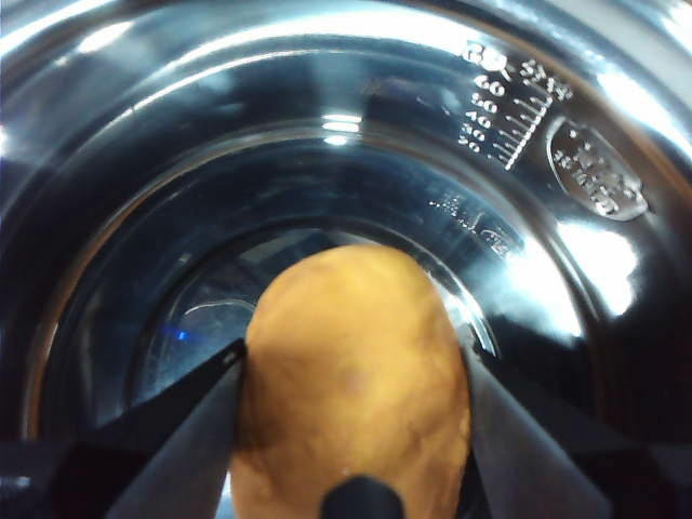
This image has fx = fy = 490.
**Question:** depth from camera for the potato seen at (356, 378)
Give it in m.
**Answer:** 0.101

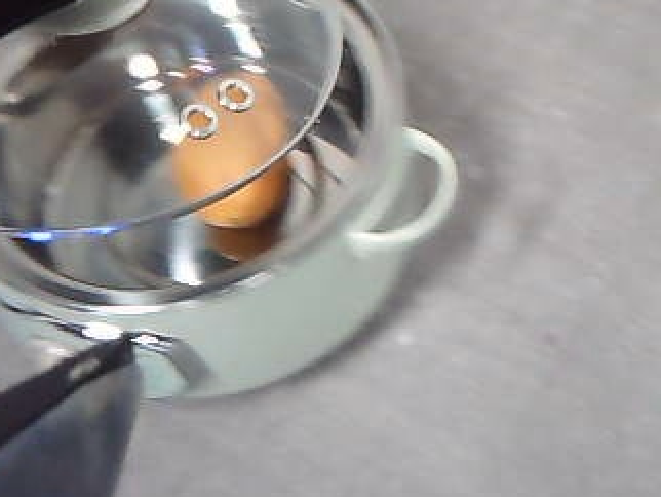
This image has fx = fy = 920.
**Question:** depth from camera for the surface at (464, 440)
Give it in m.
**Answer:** 0.526

